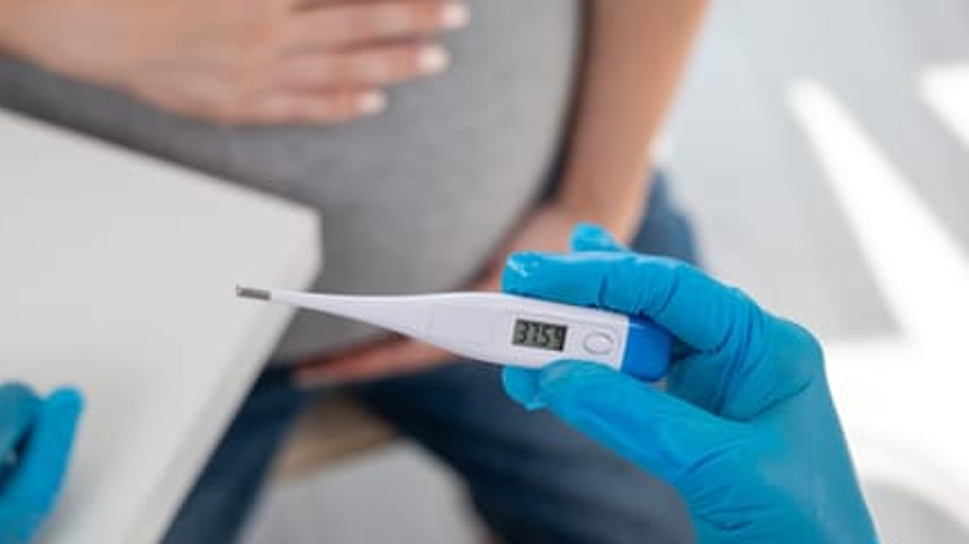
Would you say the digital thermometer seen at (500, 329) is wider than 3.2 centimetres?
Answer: nope
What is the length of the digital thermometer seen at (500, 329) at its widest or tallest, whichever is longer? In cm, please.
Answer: 12.0
